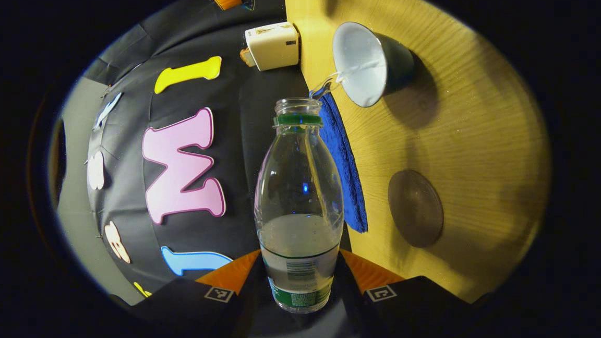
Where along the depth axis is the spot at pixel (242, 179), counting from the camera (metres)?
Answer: Close to 0.440m.
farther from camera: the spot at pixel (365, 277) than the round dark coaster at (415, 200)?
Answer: No.
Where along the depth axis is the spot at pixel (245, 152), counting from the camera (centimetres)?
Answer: I'd estimate 45.2cm.
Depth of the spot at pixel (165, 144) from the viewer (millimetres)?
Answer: 414mm from the camera.
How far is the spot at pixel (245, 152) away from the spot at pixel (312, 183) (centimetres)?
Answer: I'd say 39.9cm.
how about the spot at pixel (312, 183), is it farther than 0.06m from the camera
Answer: Yes.
